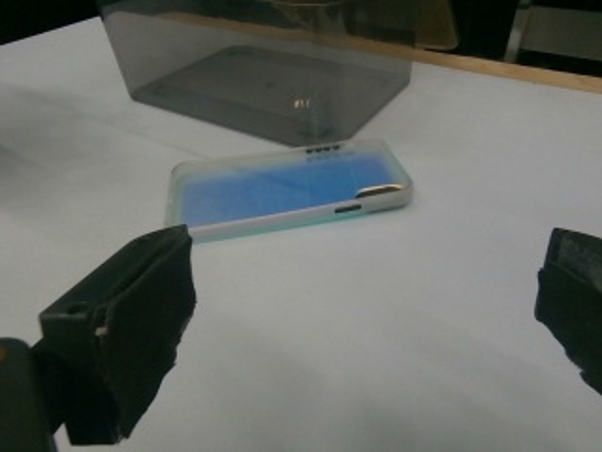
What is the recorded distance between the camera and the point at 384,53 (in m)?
0.317

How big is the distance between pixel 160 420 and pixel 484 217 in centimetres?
19.4

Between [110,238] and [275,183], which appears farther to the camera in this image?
[275,183]

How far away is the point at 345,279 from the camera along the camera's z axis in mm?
205

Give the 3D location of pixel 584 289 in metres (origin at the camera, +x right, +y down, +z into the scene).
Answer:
(0.053, 0.012, 0.074)

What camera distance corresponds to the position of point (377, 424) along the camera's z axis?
0.152 m

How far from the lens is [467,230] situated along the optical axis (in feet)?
0.740

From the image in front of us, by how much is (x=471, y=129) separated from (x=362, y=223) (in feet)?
0.467

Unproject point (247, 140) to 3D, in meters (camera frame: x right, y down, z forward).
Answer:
(-0.040, -0.066, 0.317)

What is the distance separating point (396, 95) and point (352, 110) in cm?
8.3

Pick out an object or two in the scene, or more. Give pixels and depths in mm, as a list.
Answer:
- box [264, 64]: 270 mm
- case [288, 191]: 263 mm

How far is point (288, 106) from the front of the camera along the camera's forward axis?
28.1 cm

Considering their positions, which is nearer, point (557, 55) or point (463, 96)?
point (463, 96)

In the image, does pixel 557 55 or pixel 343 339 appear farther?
pixel 557 55

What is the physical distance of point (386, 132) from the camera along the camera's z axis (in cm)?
31.3

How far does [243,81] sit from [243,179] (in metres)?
0.072

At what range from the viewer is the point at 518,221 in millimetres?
228

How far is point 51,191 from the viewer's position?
0.281 meters
